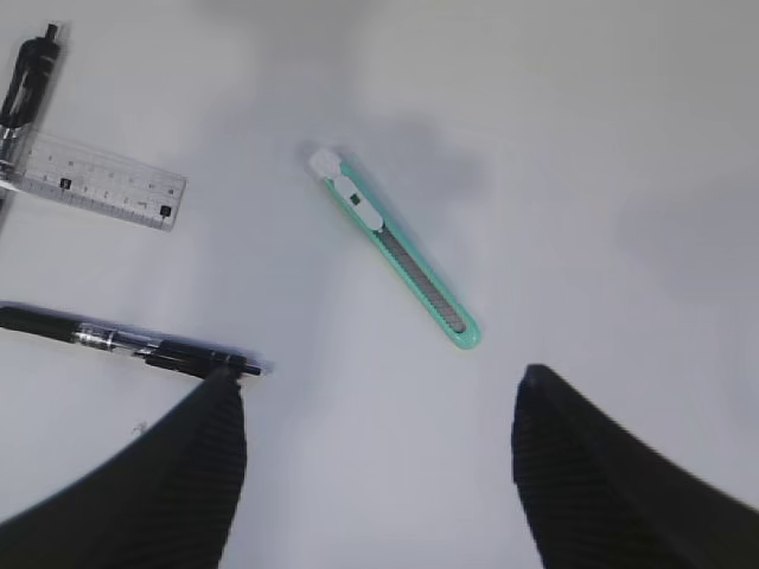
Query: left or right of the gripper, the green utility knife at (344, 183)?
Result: Left
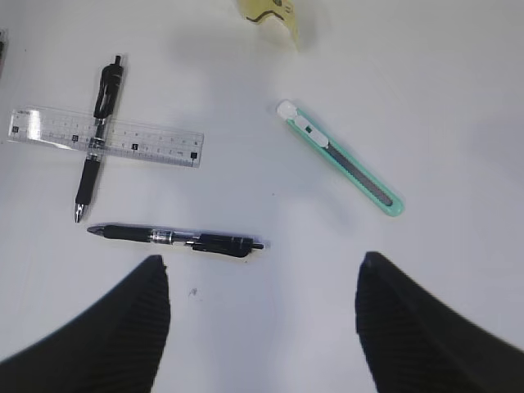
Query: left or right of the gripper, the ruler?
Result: Left
